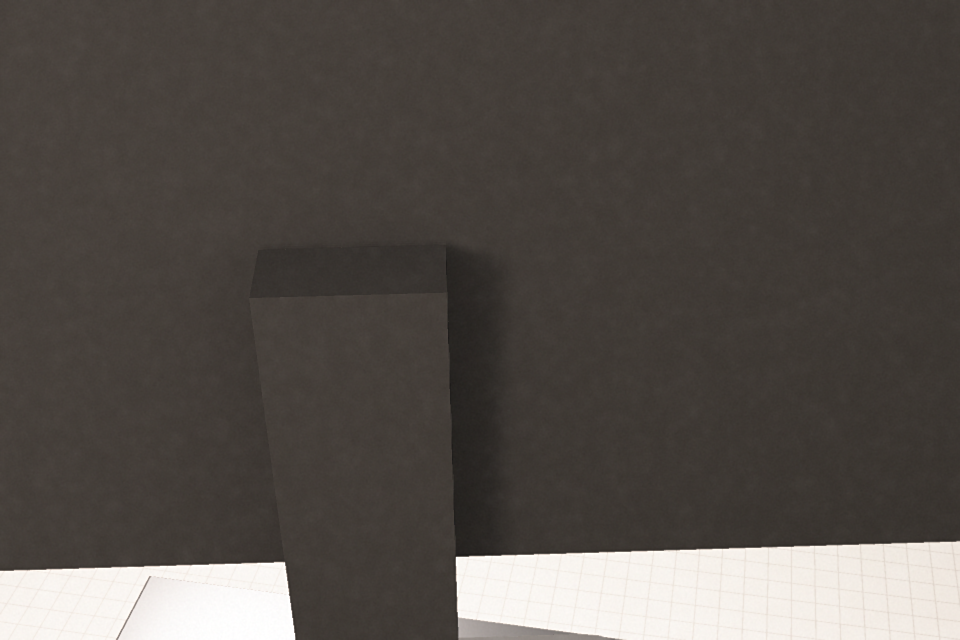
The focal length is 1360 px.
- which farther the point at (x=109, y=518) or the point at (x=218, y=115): the point at (x=109, y=518)
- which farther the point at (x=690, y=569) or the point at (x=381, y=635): the point at (x=690, y=569)
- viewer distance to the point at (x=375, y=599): 450 mm
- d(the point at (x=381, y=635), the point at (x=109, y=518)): 100 mm
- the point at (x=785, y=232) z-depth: 403 mm
